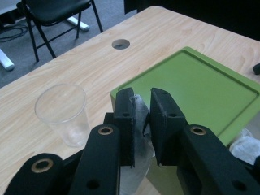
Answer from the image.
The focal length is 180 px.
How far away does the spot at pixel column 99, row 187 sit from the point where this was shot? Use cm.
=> About 4.7 cm.
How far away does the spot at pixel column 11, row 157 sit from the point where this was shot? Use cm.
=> About 28.4 cm.
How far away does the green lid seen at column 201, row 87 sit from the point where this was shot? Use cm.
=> About 20.6 cm.
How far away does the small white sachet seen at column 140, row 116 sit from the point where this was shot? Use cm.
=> About 10.5 cm.
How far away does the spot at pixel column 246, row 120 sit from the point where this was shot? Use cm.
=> About 17.2 cm.
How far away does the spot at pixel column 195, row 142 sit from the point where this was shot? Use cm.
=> About 6.7 cm.
